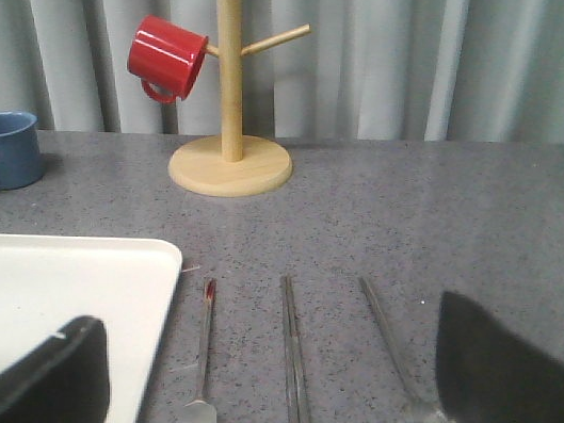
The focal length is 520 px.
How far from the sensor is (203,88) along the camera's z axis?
71.7 centimetres

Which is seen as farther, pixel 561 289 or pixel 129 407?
pixel 561 289

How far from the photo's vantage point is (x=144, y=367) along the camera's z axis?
1.168 feet

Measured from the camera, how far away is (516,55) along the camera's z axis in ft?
2.172

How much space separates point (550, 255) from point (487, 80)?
0.288 meters

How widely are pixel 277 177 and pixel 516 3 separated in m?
0.356

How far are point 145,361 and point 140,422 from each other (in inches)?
1.89

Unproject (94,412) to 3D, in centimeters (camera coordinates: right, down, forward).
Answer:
(-3.8, 4.0, 10.5)

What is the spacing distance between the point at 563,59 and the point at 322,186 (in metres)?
0.359

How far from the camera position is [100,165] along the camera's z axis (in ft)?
2.071

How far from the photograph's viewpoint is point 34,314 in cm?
40.7

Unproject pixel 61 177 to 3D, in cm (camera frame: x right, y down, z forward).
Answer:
(-25.5, -3.9, 60.2)

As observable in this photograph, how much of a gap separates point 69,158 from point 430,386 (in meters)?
0.496

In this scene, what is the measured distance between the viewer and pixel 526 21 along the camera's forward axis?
2.105ft

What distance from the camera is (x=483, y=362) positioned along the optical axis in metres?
0.096

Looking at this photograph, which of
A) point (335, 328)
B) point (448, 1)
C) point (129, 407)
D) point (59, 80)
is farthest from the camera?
point (59, 80)

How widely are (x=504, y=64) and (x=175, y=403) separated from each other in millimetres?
575

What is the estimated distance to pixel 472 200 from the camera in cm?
58.2

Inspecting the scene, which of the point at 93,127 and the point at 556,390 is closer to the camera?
the point at 556,390

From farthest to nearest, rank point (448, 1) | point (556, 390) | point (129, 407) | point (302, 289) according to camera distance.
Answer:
point (448, 1), point (302, 289), point (129, 407), point (556, 390)

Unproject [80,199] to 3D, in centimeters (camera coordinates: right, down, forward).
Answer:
(-21.7, -1.3, 56.1)

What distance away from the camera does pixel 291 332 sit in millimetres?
397
